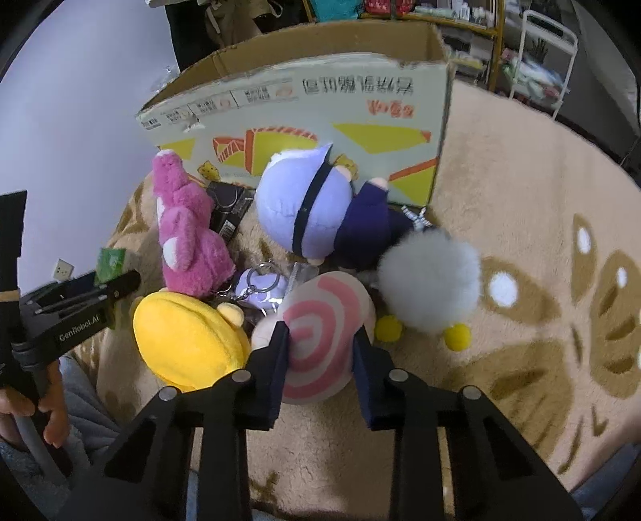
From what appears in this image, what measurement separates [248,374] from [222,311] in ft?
0.263

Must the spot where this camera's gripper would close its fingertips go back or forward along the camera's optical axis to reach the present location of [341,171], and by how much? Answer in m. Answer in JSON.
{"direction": "forward", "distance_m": 0.022}

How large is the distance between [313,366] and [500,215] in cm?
18.7

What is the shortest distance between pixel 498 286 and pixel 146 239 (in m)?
0.374

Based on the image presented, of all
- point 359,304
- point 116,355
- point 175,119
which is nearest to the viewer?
point 359,304

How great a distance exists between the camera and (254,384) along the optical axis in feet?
0.248

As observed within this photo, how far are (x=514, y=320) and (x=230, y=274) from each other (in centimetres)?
21.3

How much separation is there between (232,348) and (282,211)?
0.089m

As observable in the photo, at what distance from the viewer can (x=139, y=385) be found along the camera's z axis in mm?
180

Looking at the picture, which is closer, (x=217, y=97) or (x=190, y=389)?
(x=217, y=97)

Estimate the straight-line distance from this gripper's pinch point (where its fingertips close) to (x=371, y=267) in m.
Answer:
0.061

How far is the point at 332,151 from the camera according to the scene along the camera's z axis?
0.149 metres

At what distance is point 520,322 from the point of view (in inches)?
5.21

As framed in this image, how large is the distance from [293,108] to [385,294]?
120 millimetres

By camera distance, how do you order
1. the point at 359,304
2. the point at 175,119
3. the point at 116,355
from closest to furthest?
1. the point at 359,304
2. the point at 175,119
3. the point at 116,355

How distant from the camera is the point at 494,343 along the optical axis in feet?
0.439

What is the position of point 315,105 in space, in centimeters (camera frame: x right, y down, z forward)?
(-0.2, -8.9, 11.6)

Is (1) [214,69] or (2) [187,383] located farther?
(1) [214,69]

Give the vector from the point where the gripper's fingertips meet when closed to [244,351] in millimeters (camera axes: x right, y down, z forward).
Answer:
(-49, 18, 18)

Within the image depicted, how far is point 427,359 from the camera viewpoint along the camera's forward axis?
143 millimetres

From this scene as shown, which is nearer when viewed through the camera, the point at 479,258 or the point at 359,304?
the point at 359,304

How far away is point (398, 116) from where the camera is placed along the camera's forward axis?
10.8cm

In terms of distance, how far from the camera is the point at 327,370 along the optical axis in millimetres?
107

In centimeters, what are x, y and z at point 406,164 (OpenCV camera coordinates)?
(5.5, -6.4, 14.0)

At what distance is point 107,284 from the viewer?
5.52 inches

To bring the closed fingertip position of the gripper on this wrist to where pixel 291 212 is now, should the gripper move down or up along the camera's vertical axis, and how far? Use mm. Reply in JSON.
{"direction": "up", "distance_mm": 68}

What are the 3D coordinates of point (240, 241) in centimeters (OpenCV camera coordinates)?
(-6.8, -2.1, 20.3)
